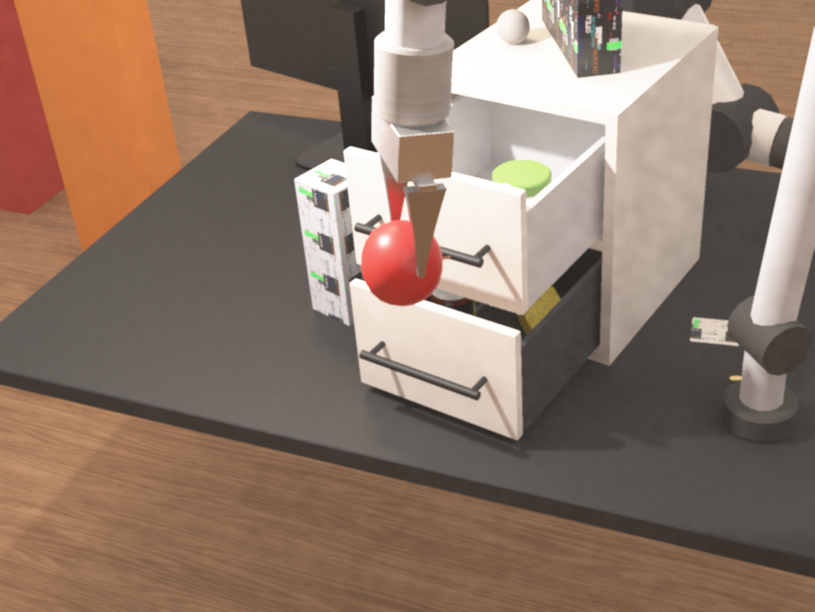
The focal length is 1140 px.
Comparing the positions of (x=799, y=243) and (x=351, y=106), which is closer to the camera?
(x=799, y=243)

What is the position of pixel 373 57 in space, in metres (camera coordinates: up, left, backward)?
(0.402, 0.056, -1.849)

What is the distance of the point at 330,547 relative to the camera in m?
2.191

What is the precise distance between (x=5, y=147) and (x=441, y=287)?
2.346 m

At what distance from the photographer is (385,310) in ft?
4.422

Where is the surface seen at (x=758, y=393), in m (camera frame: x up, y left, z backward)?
(-0.099, -0.400, -1.301)

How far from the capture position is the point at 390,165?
98.3 cm

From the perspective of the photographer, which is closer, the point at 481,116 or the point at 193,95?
the point at 481,116

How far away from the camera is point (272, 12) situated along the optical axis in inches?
77.00

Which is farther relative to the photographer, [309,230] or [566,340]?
[309,230]

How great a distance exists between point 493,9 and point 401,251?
3706mm

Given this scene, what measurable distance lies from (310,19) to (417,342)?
0.781m

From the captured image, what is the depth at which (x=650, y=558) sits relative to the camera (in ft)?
6.925

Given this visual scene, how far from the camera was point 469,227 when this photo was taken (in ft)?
4.027

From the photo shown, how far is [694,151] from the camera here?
150.8 cm

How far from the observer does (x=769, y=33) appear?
4.132 meters

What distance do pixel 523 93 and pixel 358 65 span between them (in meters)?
0.571

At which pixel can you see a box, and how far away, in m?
(328, 239), 1.511 m
